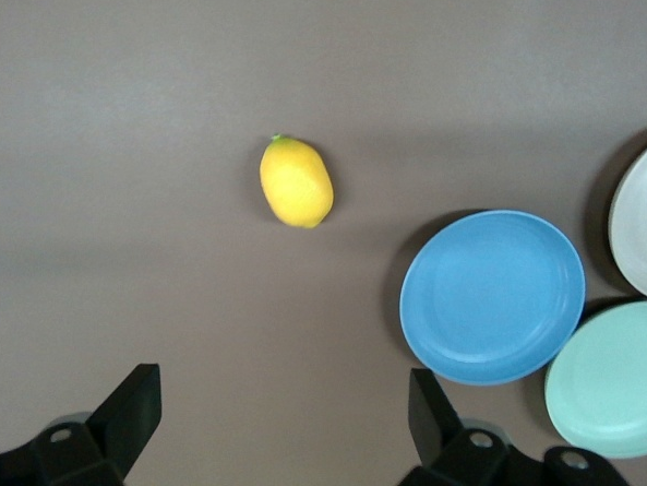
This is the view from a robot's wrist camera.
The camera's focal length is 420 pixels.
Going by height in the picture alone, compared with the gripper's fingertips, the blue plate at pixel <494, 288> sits higher.
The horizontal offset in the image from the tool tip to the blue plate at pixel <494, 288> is 8 inches right.
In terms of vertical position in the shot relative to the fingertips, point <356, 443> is further down.
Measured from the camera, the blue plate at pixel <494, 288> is 18 inches away.
